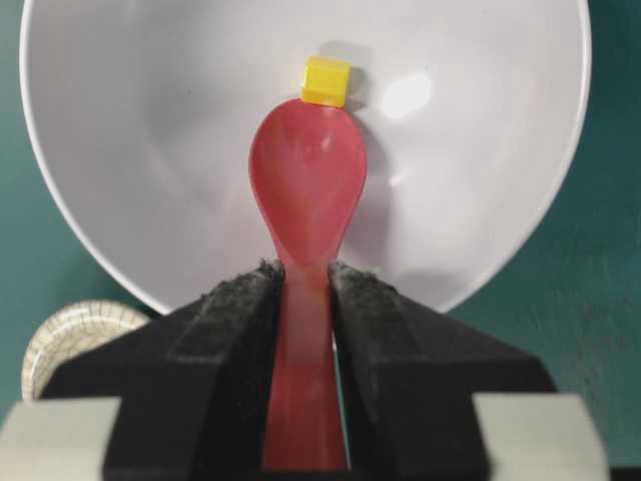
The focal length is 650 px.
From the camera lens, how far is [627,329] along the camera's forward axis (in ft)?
0.82

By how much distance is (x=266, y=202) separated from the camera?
0.559 ft

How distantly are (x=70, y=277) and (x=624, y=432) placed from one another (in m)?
0.23

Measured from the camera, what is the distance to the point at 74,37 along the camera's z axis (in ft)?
0.63

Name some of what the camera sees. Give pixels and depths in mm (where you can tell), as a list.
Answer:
- yellow hexagonal prism block [327,82]: 209 mm
- red spoon [305,201]

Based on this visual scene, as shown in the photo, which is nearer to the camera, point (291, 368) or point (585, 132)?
point (291, 368)

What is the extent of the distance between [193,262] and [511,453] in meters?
0.14

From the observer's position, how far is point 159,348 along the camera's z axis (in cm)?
9.0

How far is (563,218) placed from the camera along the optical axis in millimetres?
244

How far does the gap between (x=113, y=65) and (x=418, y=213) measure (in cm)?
10.6

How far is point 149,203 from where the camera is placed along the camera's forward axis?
20.3 cm

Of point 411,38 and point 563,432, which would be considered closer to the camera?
point 563,432

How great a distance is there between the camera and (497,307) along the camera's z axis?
0.822 feet

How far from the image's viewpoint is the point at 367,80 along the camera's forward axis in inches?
8.83

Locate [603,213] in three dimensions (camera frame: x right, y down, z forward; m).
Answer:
(0.107, -0.013, 0.243)

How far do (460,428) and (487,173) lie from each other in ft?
0.42

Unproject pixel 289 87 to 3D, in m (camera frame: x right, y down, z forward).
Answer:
(-0.009, -0.056, 0.226)

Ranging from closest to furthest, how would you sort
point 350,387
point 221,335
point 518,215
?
point 221,335, point 350,387, point 518,215
